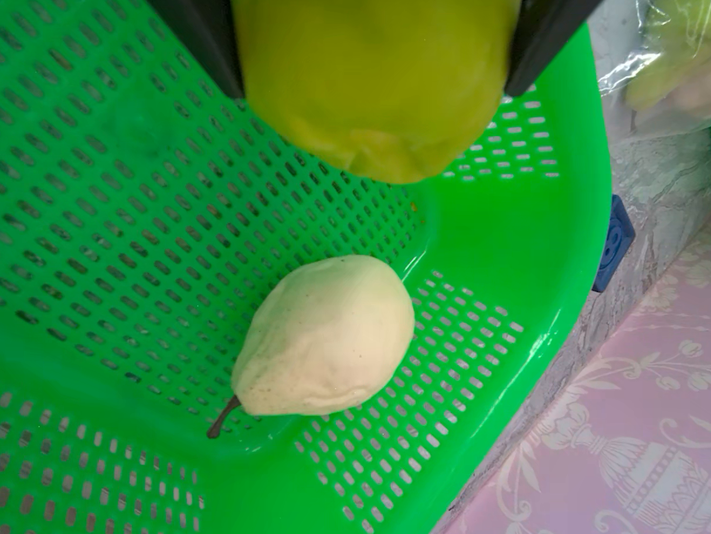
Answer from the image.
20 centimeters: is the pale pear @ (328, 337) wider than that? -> no
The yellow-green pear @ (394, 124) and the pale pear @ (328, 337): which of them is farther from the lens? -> the pale pear
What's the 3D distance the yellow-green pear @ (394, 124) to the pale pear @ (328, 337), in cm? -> 9.9 centimeters
